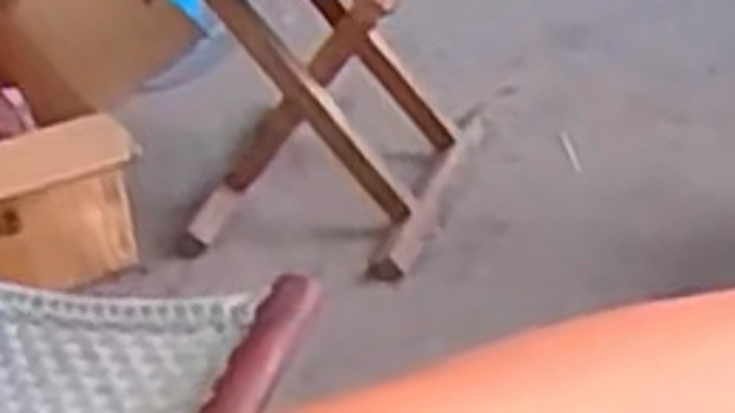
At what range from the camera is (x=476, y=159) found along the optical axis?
1.784 meters

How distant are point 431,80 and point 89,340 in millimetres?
1126

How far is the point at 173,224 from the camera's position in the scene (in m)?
1.733

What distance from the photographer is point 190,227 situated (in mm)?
1744

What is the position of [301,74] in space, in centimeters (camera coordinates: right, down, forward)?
(-6.8, -13.6, 167.4)

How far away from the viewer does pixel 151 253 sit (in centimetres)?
175.1

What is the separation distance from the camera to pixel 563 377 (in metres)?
0.353

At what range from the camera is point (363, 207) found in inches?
68.85

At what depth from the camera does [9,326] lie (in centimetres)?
98.6

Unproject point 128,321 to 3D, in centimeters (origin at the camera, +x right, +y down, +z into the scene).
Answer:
(-14.1, 6.8, 97.5)

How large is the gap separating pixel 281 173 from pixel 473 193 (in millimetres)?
211

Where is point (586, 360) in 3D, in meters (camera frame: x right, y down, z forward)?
(0.049, 0.035, 0.357)

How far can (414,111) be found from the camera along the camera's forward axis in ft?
5.805

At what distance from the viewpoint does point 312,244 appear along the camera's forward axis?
69.30 inches

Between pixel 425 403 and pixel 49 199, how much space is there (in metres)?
1.258
